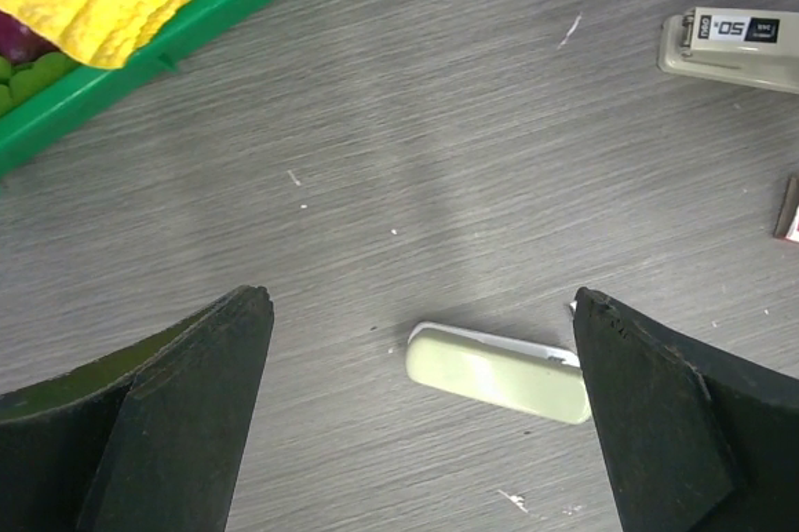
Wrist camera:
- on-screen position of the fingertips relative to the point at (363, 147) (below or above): below
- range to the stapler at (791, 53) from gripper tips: 262 millimeters
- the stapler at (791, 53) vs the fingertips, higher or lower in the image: higher
